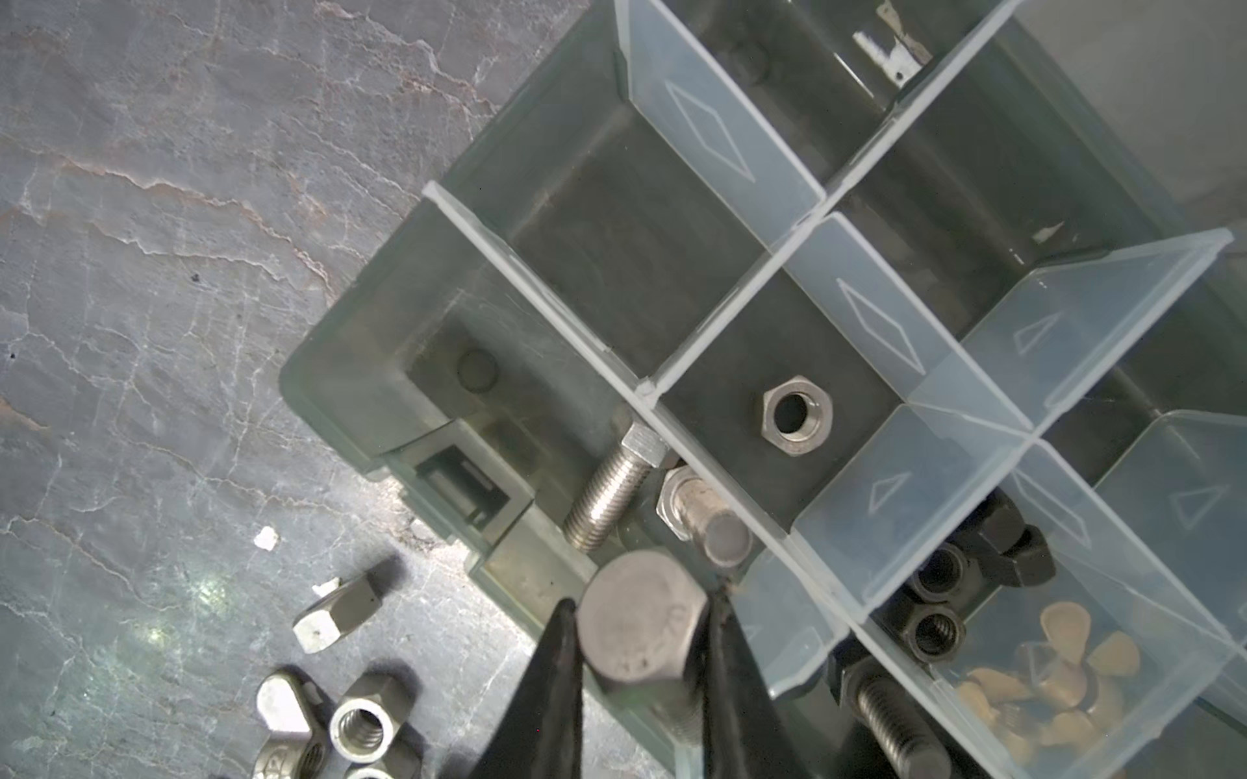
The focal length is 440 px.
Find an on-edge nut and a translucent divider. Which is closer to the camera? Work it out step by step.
On-edge nut: at (374, 707), depth: about 16.0 cm
Translucent divider: at (1075, 312), depth: about 12.5 cm
Depths: 12.5 < 16.0
Answer: translucent divider
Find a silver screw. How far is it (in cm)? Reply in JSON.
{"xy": [638, 456], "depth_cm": 14.2}
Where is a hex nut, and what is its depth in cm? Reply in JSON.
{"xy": [344, 609], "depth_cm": 14.9}
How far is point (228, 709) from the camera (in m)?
0.173
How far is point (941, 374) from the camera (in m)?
0.121
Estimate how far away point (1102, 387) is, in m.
0.161
